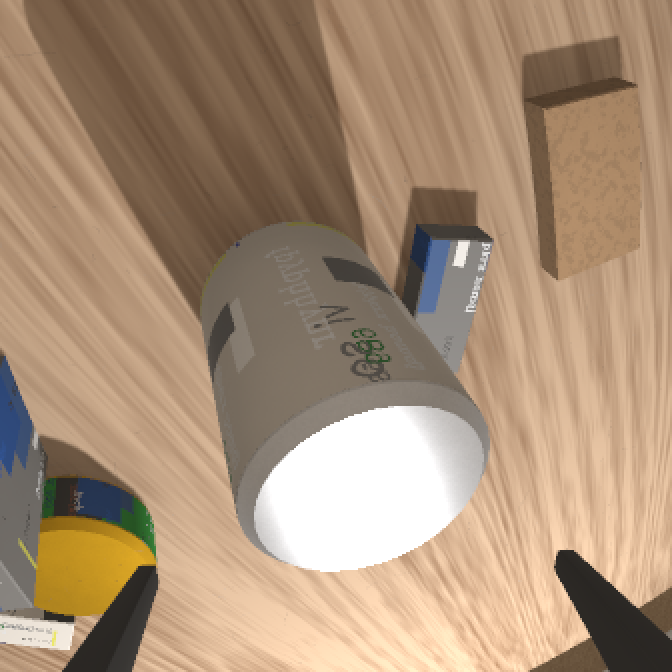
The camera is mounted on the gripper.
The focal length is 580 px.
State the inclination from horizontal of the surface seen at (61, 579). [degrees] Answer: Approximately 0 deg
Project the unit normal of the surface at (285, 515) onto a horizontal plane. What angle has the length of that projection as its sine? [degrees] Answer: Approximately 0 deg
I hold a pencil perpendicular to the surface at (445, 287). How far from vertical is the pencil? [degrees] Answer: Approximately 0 deg
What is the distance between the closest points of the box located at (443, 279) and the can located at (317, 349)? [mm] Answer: Approximately 14 millimetres
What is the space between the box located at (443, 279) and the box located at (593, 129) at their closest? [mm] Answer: Approximately 31 millimetres
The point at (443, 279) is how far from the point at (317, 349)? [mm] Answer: Approximately 104 millimetres
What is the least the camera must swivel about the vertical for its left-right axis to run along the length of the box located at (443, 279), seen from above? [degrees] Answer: Approximately 83 deg
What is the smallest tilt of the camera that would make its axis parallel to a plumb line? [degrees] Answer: Approximately 37 deg
